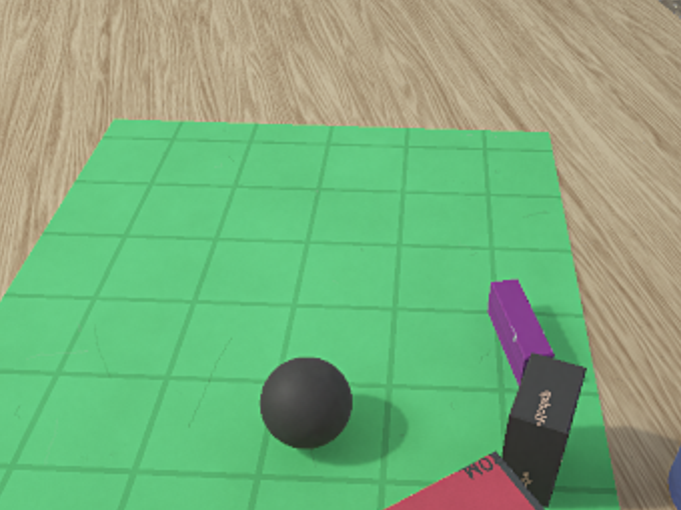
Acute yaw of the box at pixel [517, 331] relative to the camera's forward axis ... 6°
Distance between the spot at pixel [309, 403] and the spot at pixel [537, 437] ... 3.6 inches
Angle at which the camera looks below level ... 40°
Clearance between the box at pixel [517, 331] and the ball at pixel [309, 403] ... 3.2 inches
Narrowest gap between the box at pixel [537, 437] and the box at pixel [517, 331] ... 0.9 inches
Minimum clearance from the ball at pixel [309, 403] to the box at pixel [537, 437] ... 2.6 inches
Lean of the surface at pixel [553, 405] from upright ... 90°
